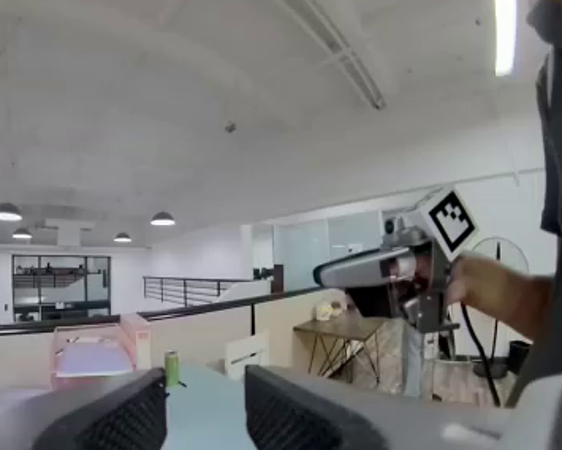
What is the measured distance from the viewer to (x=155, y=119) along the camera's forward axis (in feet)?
10.596

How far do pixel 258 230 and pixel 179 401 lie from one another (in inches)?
214.20

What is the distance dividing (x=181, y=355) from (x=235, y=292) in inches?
98.44

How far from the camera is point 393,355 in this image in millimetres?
3085

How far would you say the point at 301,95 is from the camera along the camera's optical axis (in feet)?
11.556

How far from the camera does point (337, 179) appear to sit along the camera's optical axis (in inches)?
152.83

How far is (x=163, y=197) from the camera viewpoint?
5.652 m

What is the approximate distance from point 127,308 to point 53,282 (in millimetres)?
2366

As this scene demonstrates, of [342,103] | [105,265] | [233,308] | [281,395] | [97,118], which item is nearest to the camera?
[281,395]

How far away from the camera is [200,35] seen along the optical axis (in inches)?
85.29

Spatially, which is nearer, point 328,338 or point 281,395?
point 281,395

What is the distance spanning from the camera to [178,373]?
31.39 inches

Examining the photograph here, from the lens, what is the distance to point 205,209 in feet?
17.032

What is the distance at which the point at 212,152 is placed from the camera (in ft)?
14.794

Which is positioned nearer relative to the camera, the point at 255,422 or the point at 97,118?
the point at 255,422

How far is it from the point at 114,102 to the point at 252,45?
1.975 m

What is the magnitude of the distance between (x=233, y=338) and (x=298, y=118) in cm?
369.4

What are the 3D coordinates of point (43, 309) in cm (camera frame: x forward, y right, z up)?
(407.3, -636.3, -229.5)

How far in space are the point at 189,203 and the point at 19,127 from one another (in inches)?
153.04

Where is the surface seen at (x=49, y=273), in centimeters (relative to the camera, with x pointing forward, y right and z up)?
(439.0, -625.5, -123.9)

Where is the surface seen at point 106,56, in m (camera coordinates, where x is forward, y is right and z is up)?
(1.924, -1.751, 2.014)

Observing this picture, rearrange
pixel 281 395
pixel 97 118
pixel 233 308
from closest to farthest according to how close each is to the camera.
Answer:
pixel 281 395 → pixel 233 308 → pixel 97 118

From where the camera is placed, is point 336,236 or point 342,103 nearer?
point 342,103
